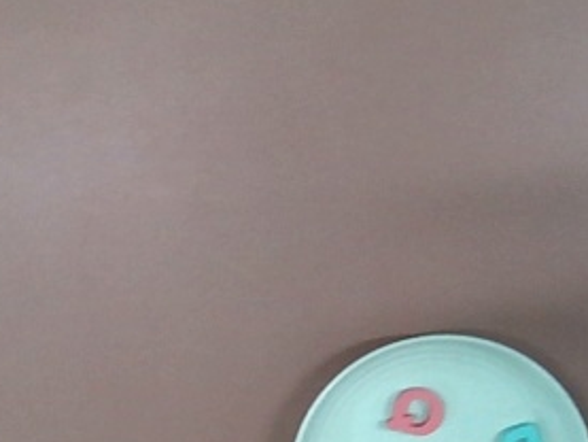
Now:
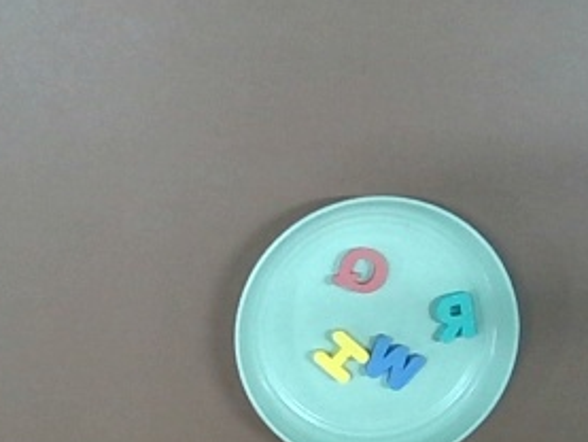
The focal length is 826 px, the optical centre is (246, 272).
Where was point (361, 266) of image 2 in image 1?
[416, 407]
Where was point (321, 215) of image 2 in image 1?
[370, 359]
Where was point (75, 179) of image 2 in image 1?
[113, 344]
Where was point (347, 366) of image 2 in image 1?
out of view
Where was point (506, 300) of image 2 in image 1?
[575, 429]
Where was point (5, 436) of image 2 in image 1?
out of view
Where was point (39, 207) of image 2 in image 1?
[80, 375]
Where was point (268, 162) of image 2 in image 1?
[307, 308]
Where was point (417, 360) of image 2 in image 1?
out of view
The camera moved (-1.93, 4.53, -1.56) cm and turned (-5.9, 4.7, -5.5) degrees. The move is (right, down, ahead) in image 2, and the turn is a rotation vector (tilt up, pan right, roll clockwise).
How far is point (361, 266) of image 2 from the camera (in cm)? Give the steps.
Same point in image 1: (416, 407)
Lens distortion: small
Corrected for the turn = (416, 407) rotated by (5.9, -4.7, 5.5) degrees = (336, 332)
Shift in y = 332 - 266 = 66 px
Pixels from centre = 332 - 272 = 60 px
Depth = (focal length * move down - pixels from centre * move ahead) / shift = (826 * 4.53 - 60 * (-1.56)) / 66 = (3741.78 - (-93.6)) / 66 = 3835.38 / 66 = 58.1 cm
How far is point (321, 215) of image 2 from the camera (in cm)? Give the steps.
Same point in image 1: (370, 359)
Lens distortion: small
Corrected for the turn = (370, 359) rotated by (5.9, -4.7, 5.5) degrees = (296, 281)
Shift in y = 281 - 215 = 66 px
Pixels from centre = 281 - 272 = 9 px
Depth = (focal length * move down - pixels from centre * move ahead) / shift = (826 * 4.53 - 9 * (-1.56)) / 66 = (3741.78 - (-14.04)) / 66 = 3755.82 / 66 = 56.9 cm
